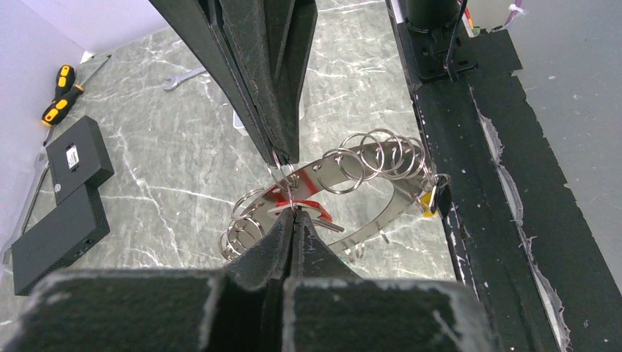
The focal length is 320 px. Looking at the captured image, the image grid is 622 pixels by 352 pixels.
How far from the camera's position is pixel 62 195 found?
526 millimetres

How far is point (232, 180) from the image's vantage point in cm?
44.9

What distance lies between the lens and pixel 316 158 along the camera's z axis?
416 millimetres

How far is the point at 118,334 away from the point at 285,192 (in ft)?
0.40

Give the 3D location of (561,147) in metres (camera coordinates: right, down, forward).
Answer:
(0.256, -0.032, 0.319)

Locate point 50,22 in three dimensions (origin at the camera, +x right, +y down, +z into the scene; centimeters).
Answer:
(-58.6, -35.2, 70.9)

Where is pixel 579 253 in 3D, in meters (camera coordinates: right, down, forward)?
(0.241, 0.067, 0.280)

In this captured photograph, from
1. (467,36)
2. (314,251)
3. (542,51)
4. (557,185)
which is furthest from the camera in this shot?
(467,36)

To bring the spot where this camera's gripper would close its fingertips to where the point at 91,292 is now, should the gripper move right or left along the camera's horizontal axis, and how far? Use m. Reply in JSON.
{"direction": "left", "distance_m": 0.017}

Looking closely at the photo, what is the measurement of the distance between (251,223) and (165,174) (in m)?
0.39

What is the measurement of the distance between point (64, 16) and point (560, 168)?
94.9 cm

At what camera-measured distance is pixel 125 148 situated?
0.56 meters

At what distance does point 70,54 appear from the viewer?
2.440 ft

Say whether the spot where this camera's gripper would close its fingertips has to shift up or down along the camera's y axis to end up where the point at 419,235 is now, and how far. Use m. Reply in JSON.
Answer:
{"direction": "down", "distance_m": 0.043}

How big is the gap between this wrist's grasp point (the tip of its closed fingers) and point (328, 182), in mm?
22

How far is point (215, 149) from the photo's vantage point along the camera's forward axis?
0.48m

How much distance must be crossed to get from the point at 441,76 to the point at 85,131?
0.61 meters

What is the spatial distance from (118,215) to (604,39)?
680 mm

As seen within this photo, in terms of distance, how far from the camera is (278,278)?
0.07 metres

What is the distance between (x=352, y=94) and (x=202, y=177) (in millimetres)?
249

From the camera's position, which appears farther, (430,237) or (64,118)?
(64,118)

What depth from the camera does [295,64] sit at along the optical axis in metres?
0.15

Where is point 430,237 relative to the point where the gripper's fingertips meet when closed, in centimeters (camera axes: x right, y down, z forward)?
(13.2, 4.5, 18.2)

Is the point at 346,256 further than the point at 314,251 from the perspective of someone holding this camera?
Yes

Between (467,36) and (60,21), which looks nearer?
(467,36)

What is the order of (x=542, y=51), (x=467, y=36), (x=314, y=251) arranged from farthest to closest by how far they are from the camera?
(x=467, y=36) > (x=542, y=51) > (x=314, y=251)

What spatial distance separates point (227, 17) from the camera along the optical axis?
0.350 ft
